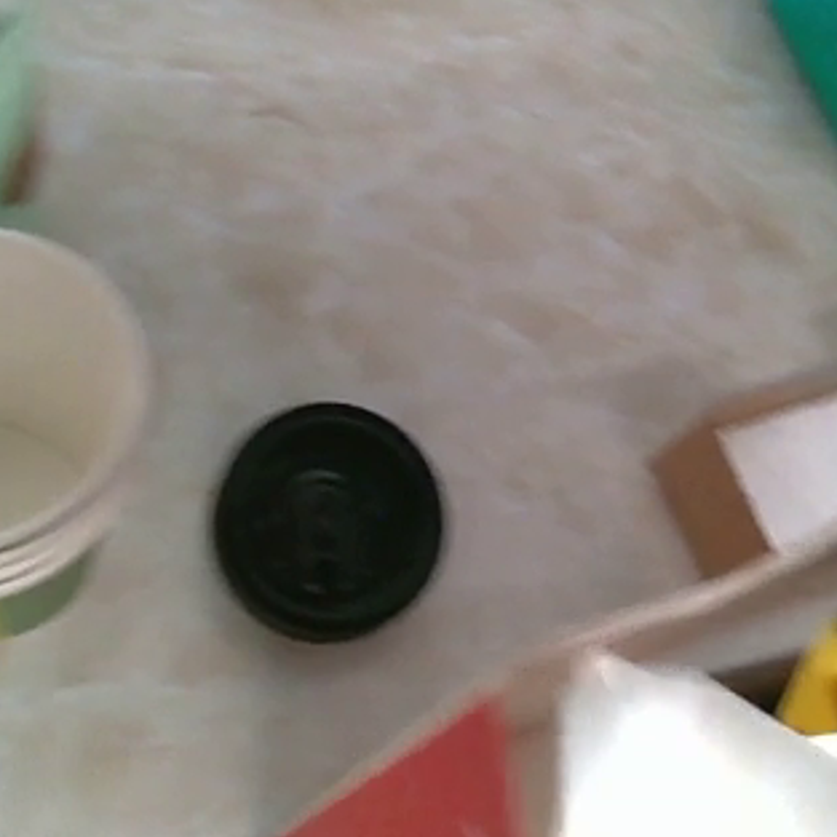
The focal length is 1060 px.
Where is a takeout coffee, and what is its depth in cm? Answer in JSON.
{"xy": [327, 520], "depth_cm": 41.3}
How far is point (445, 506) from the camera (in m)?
0.416
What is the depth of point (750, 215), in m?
0.599
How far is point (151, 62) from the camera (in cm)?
51.7
